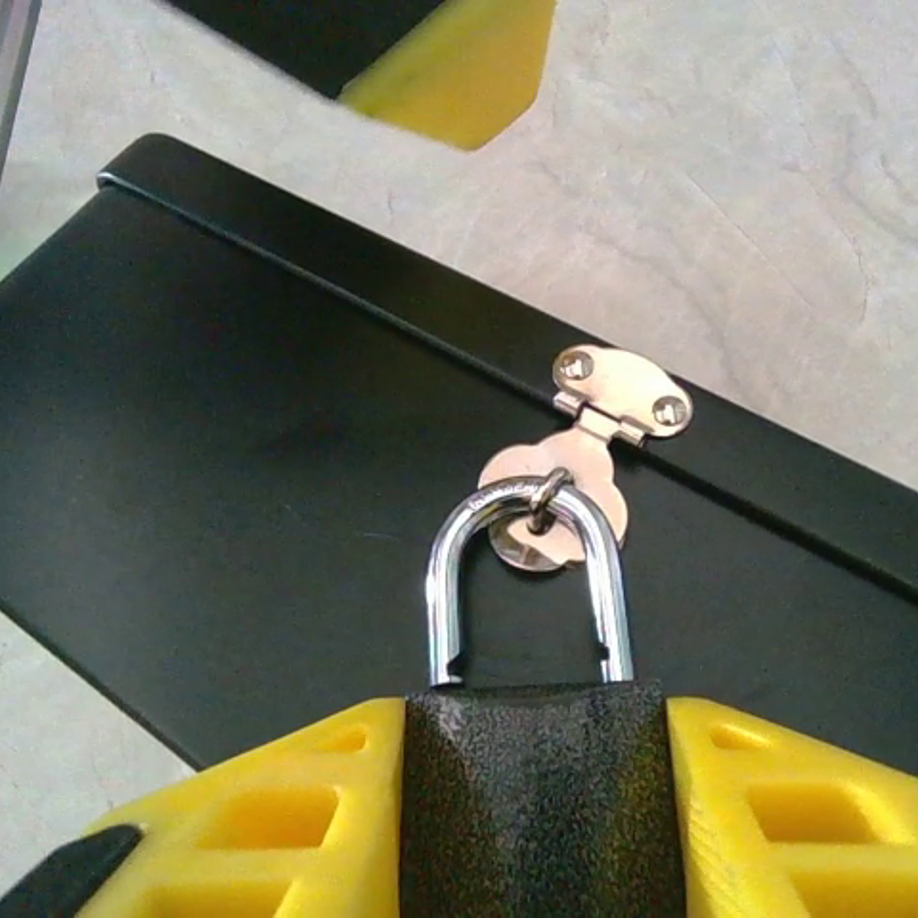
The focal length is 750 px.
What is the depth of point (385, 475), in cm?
12.5
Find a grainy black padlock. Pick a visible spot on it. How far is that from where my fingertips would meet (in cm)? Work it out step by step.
Where the fingertips would meet: at (540, 744), depth ≈ 9.3 cm
Grainy black padlock: at (540, 804), depth ≈ 7.7 cm
Forward = object depth - fingertip depth = 7.7 - 9.3 = -1.6 cm
Right of the fingertips ≈ 0.0 cm
Down from the fingertips ≈ 0.0 cm
Total distance = √(forward² + right² + down²) = √((-1.6)² + 0.0² + 0.0²) = 1.6 cm
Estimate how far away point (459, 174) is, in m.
0.392
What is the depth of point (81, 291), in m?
0.142
